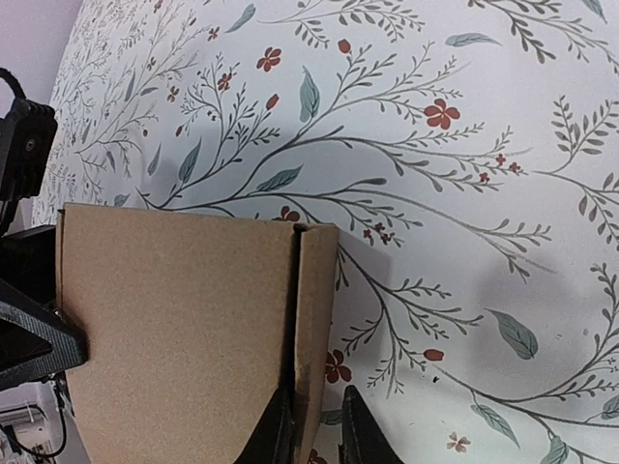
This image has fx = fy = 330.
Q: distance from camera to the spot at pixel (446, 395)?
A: 119 mm
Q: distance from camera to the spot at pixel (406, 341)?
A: 130 mm
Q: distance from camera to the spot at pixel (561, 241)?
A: 99 mm
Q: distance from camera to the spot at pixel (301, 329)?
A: 94 mm
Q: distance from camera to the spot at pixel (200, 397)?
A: 103 mm
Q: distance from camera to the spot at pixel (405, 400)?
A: 128 mm
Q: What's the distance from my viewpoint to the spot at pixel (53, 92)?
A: 448 mm
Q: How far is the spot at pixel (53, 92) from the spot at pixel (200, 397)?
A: 643 mm
